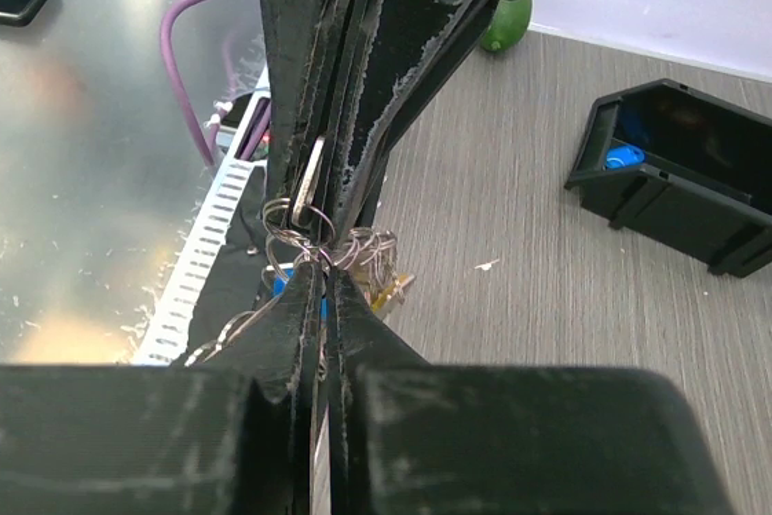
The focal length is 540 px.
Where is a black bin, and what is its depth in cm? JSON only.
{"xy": [684, 181], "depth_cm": 40.6}
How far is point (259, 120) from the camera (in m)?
0.510
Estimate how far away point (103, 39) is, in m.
0.547
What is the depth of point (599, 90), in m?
0.567
